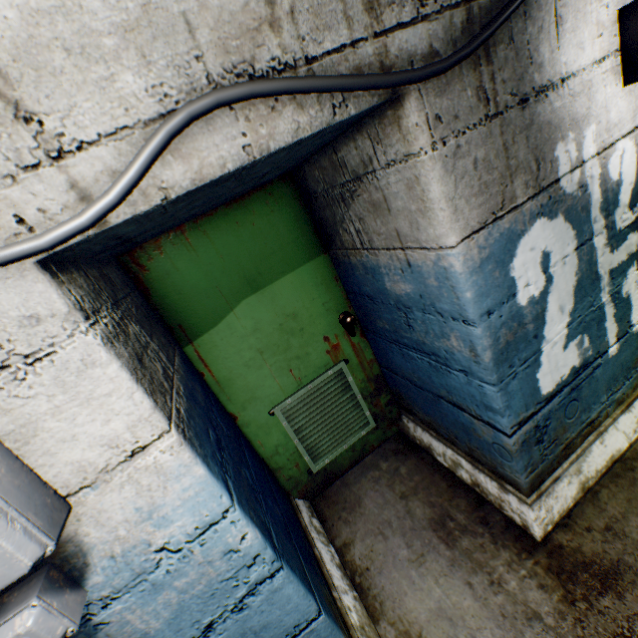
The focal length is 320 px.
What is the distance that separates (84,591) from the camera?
33.9 inches

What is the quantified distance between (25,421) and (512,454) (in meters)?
1.86

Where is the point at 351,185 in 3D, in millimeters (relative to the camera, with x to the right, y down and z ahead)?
(151, -618, 1482)

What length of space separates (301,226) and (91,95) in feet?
4.53

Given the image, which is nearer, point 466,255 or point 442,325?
point 466,255

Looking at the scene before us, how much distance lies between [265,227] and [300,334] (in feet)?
2.33

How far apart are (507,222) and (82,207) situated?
1366 millimetres

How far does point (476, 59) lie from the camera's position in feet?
3.40

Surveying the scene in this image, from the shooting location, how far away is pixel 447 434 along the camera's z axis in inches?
82.5

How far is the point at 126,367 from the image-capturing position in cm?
85

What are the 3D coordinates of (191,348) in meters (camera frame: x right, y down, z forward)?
(-0.74, 0.17, 1.86)

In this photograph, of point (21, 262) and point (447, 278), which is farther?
point (447, 278)

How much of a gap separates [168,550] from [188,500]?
162mm

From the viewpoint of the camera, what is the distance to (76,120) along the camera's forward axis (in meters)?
0.66

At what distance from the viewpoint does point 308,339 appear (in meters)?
2.15

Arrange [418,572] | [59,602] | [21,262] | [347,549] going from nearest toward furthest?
[21,262], [59,602], [418,572], [347,549]

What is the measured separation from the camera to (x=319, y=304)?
213cm

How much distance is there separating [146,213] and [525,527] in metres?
2.21

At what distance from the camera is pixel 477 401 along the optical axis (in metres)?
1.57

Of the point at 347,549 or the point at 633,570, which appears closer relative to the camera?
the point at 633,570

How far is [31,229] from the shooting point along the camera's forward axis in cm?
68

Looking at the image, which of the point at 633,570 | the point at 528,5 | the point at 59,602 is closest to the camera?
the point at 59,602

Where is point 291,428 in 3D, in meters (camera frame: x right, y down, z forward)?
(-0.19, 0.76, 2.21)
